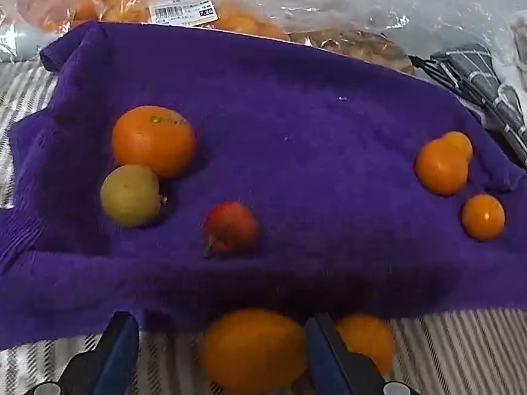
The vertical direction in the picture that takes the small red fruit at (230, 226) to the purple towel at (288, 144) is up.
the yellow-green fruit at (130, 195) is the destination; in depth from the camera, the purple towel at (288, 144) goes closer
toward the orange at (251, 358), the camera-relative depth direction for the purple towel at (288, 144): closer
The side of the image the small red fruit at (230, 226) must move toward to reach the yellow-green fruit at (130, 195) is the left.
the purple towel at (288, 144) is the destination; in depth from the camera, the small red fruit at (230, 226) goes farther
If the robot picked up the yellow-green fruit at (130, 195), it would carry it to the orange at (251, 358) by moving it to the right in the frame.
